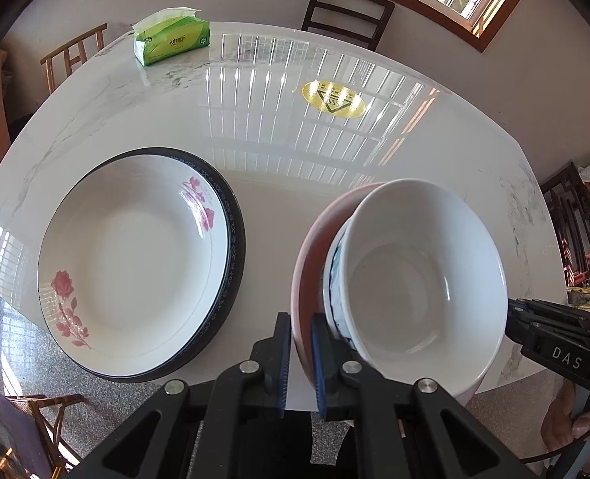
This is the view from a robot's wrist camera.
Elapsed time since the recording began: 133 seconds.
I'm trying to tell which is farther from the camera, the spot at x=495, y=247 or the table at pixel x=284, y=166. table at pixel x=284, y=166
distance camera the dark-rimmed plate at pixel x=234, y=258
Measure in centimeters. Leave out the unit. 15.9
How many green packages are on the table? One
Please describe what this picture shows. A black gripper is positioned at a tilted stack of dishes, including a white bowl, above a glossy pale table on which a floral plate also rests.
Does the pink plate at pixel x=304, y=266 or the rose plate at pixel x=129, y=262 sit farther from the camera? rose plate
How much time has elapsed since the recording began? 133 seconds
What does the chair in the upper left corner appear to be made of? The chair appears to be made of wood.
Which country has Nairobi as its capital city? Kenya
